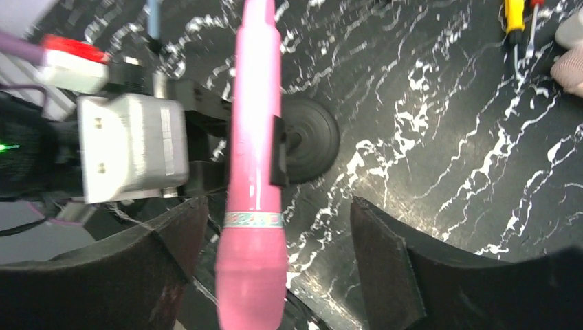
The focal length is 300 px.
the pink microphone distance (gripper tips) (meters) = 0.043
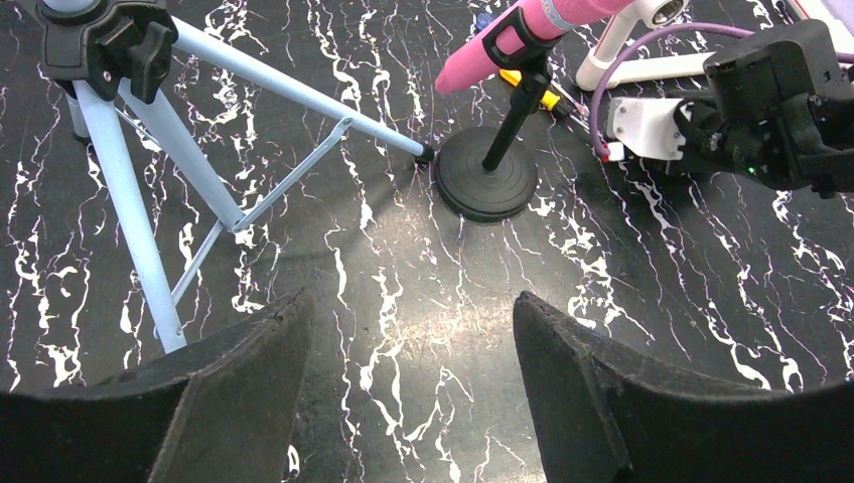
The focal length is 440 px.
the black holder seen at column 484, row 170 distance (gripper tips) (meters) = 0.334
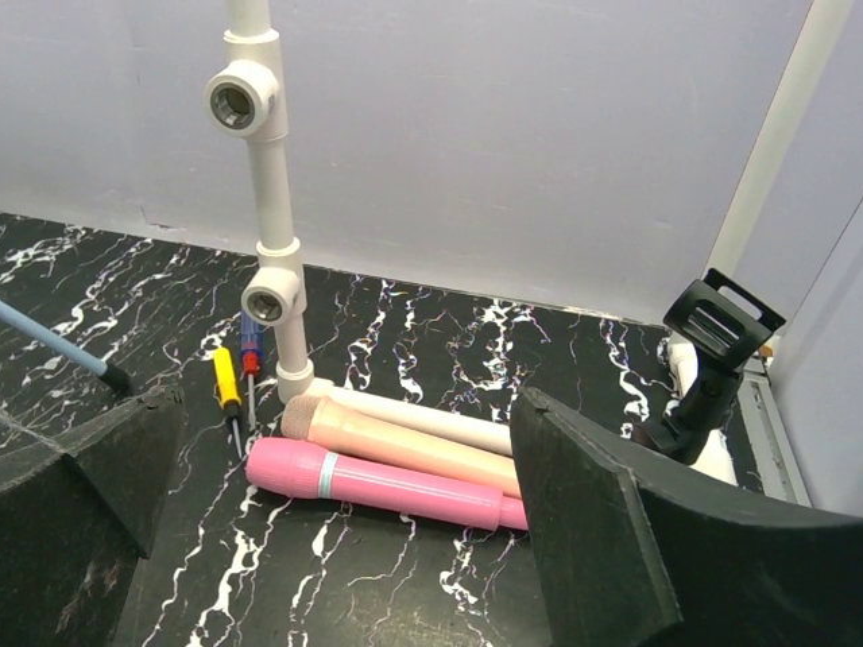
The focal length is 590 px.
the pink mic seen at column 294, row 468 distance (gripper tips) (meters) = 0.324
